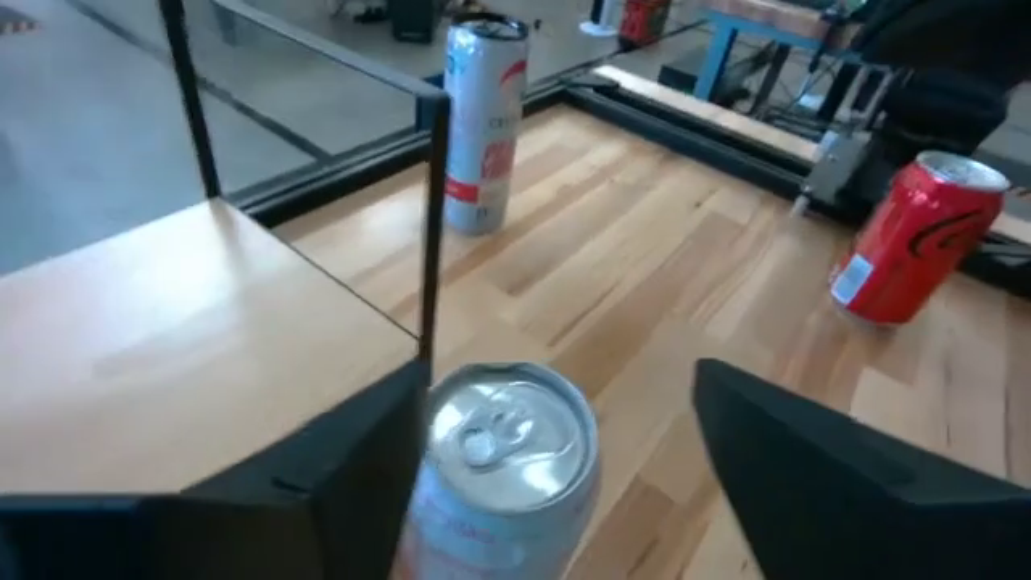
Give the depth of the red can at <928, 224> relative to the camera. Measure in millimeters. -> 347
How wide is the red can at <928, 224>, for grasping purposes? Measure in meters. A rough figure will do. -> 0.06
